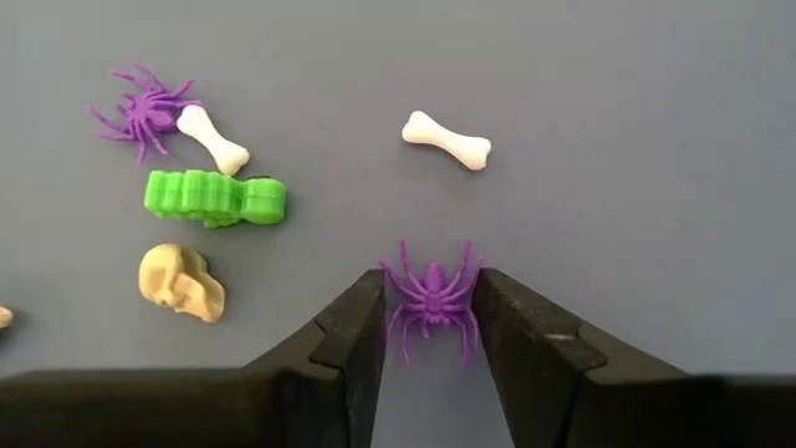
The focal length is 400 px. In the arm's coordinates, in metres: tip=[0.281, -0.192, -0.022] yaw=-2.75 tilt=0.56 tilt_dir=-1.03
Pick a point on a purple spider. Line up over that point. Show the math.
Purple spider: pixel (432, 289)
Where the gripper would land: (434, 291)
Error right in the picture ≈ -0.001 m
Error up in the picture ≈ 0.000 m
Picture right, in the arm's axes = (cos(yaw), sin(yaw)) = (cos(-2.75), sin(-2.75)) = (-0.924, -0.382)
Picture up, in the arm's axes = (-sin(yaw), cos(yaw)) = (0.382, -0.924)
Move = error right * picture right + error up * picture up = -0.001 * (-0.924, -0.382) + 0.000 * (0.382, -0.924) = (0.001, 0.000) m
Target = tip + move = (0.281, -0.192) + (0.001, 0.000) = (0.282, -0.192) m
Distance to move = sqrt(0.001^2 + 0.000^2) = 0.001 m
Already lined up (within 0.02 m)? 0.001 < 0.02, so yes
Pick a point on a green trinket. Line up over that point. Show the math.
Green trinket: pixel (213, 197)
Where the gripper would land: (434, 291)
Error right in the picture ≈ -0.055 m
Error up in the picture ≈ 0.023 m
Picture right, in the arm's axes = (cos(yaw), sin(yaw)) = (cos(-2.75), sin(-2.75)) = (-0.924, -0.382)
Picture up, in the arm's axes = (-sin(yaw), cos(yaw)) = (0.382, -0.924)
Move = error right * picture right + error up * picture up = -0.055 * (-0.924, -0.382) + 0.023 * (0.382, -0.924) = (0.060, 0.000) m
Target = tip + move = (0.281, -0.192) + (0.060, 0.000) = (0.341, -0.192) m
Distance to move = sqrt(0.060^2 + 0.000^2) = 0.060 m
Already lined up (within 0.02 m)? 0.060 >= 0.02, so no
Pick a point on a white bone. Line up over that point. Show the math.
White bone: pixel (447, 141)
Where the gripper would land: (434, 291)
Error right in the picture ≈ 0.003 m
Error up in the picture ≈ 0.040 m
Picture right, in the arm's axes = (cos(yaw), sin(yaw)) = (cos(-2.75), sin(-2.75)) = (-0.924, -0.382)
Picture up, in the arm's axes = (-sin(yaw), cos(yaw)) = (0.382, -0.924)
Move = error right * picture right + error up * picture up = 0.003 * (-0.924, -0.382) + 0.040 * (0.382, -0.924) = (0.013, -0.038) m
Target = tip + move = (0.281, -0.192) + (0.013, -0.038) = (0.294, -0.230) m
Distance to move = sqrt(0.013^2 + (-0.038)^2) = 0.040 m
Already lined up (within 0.02 m)? 0.040 >= 0.02, so no
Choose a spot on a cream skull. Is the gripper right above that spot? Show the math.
Cream skull: pixel (183, 280)
Where the gripper would land: (434, 291)
Error right in the picture ≈ -0.061 m
Error up in the picture ≈ 0.002 m
Picture right, in the arm's axes = (cos(yaw), sin(yaw)) = (cos(-2.75), sin(-2.75)) = (-0.924, -0.382)
Picture up, in the arm's axes = (-sin(yaw), cos(yaw)) = (0.382, -0.924)
Move = error right * picture right + error up * picture up = -0.061 * (-0.924, -0.382) + 0.002 * (0.382, -0.924) = (0.057, 0.021) m
Target = tip + move = (0.281, -0.192) + (0.057, 0.021) = (0.338, -0.171) m
Distance to move = sqrt(0.057^2 + 0.021^2) = 0.061 m
Lined up (within 0.02 m)? 0.061 >= 0.02, so no
